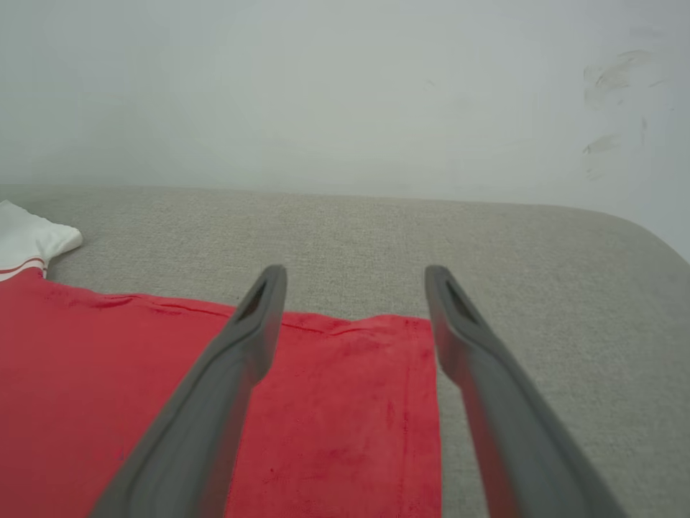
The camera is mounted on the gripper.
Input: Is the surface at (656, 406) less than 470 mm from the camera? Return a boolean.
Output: true
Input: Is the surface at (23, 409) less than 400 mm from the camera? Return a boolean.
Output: true
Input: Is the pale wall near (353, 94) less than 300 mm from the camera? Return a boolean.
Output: false
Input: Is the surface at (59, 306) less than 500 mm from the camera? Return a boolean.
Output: true
